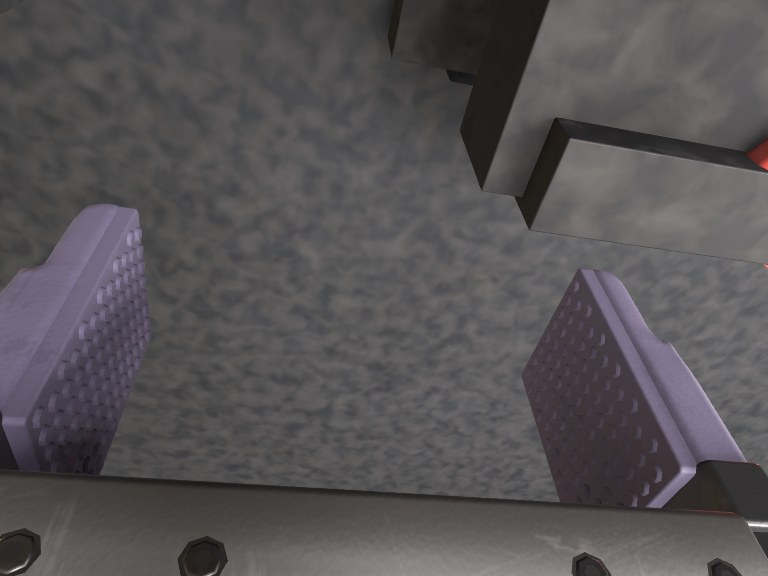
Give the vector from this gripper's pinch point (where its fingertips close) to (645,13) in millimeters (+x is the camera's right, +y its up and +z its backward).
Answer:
(203, 211, -289)

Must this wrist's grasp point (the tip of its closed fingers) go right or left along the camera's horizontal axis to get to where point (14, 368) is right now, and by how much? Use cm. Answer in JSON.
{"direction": "left", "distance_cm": 4.5}

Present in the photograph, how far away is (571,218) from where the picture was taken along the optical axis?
489 mm

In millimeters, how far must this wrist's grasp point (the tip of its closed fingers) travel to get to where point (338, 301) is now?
1210

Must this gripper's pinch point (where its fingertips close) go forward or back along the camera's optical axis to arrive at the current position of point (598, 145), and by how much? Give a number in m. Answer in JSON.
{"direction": "forward", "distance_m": 0.313}

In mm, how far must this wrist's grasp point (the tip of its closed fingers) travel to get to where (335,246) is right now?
1109

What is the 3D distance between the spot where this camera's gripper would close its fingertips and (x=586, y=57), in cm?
39.5

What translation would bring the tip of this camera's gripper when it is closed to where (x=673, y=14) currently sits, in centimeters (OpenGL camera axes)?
(22.5, 21.1, -29.0)

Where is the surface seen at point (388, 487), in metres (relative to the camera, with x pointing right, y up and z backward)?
(0.015, -0.677, -1.891)

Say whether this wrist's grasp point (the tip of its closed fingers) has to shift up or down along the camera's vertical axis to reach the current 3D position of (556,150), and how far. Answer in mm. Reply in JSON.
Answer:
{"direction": "up", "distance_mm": 117}

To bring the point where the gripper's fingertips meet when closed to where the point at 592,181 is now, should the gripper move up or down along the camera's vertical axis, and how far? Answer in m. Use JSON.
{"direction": "up", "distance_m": 0.093}

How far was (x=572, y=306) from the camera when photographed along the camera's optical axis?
0.414 ft

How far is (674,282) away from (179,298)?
1.19 metres

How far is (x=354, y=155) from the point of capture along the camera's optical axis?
1092mm

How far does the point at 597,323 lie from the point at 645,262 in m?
1.32

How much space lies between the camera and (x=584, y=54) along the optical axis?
437 mm

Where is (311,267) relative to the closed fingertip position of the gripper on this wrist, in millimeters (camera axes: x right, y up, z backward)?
(-159, 50, -1134)

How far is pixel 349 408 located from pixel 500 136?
1237 mm

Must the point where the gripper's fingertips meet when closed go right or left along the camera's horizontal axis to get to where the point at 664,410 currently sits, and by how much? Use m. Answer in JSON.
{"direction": "right", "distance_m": 0.055}

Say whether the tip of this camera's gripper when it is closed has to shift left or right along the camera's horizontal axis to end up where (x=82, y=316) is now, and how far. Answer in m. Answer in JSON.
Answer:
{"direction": "left", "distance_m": 0.042}
